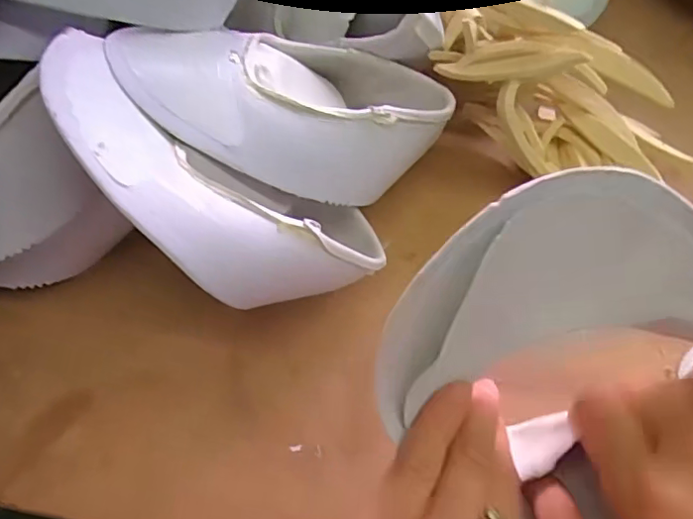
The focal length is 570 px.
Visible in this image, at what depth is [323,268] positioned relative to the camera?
0.244 m

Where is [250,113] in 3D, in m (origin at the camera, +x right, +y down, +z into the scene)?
(-0.044, -0.066, 0.258)

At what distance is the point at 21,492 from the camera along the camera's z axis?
24.1 centimetres

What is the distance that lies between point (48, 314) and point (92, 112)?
0.126 m

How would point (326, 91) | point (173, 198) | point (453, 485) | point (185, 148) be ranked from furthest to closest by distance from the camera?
point (326, 91) → point (185, 148) → point (173, 198) → point (453, 485)

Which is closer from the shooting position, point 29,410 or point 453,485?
point 453,485

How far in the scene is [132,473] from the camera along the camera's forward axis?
245 millimetres

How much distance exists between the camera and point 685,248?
6.82 inches

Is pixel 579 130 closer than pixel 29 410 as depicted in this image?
No

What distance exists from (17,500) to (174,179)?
15.2 cm

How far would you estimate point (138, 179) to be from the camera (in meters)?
0.213

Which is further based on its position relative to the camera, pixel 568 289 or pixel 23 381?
pixel 23 381

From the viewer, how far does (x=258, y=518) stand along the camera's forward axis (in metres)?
0.230

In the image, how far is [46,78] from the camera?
0.213 meters

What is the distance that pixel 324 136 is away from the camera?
0.265 meters

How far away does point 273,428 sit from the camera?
25.3 cm

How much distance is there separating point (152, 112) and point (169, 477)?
0.510 feet

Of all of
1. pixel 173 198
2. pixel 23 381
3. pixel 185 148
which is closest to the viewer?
pixel 173 198

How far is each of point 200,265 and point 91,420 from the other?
10.0cm

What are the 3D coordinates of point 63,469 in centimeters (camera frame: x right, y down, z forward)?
(-12.3, 9.2, 24.7)

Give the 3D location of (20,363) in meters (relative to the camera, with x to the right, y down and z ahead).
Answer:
(-0.160, 0.051, 0.279)

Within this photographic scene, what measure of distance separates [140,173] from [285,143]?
0.069 meters

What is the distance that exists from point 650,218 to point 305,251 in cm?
12.8
